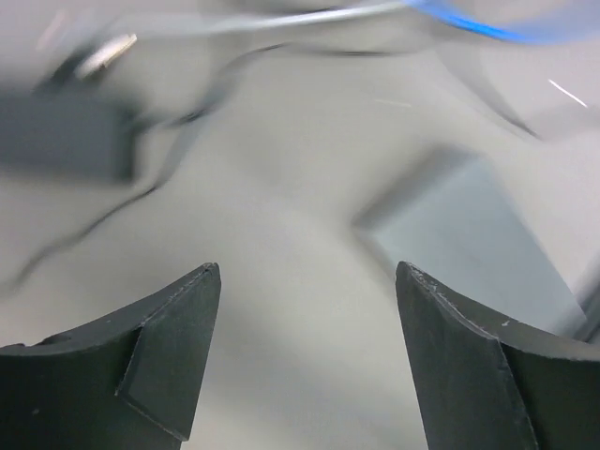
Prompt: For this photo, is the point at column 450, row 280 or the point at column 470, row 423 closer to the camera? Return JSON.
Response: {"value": "point at column 470, row 423"}

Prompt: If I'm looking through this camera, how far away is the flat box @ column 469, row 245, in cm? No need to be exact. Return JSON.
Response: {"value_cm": 29}

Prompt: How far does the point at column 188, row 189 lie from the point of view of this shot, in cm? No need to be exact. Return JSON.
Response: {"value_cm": 27}

